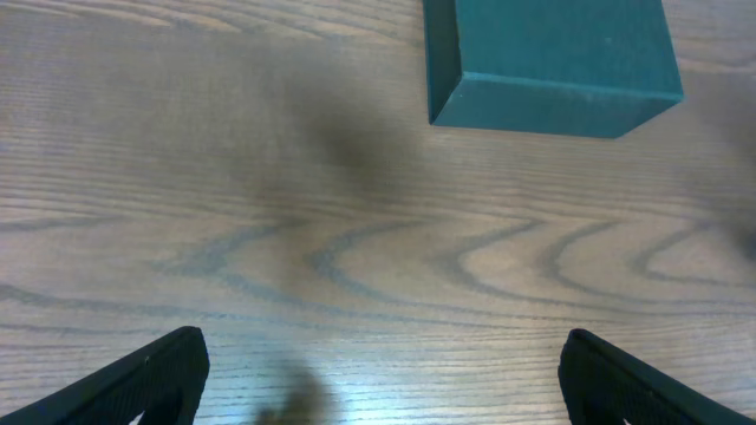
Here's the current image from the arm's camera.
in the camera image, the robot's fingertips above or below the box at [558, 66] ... Below.
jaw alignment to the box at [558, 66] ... Right 0.141 metres, up 0.044 metres.
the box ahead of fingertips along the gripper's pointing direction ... 0.253 metres.
